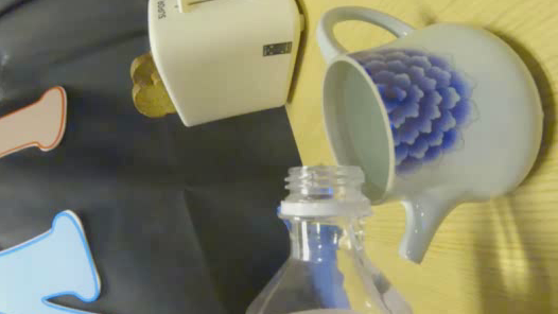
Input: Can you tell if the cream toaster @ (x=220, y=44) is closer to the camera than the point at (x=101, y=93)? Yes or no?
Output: Yes.
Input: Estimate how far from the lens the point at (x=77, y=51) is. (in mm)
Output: 552 mm.
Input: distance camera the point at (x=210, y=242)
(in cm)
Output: 47.7 cm.
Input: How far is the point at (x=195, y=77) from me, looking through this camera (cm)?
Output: 35.3 cm.
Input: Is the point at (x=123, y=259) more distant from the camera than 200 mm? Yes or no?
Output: Yes.
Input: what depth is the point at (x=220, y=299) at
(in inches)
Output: 17.9 in.
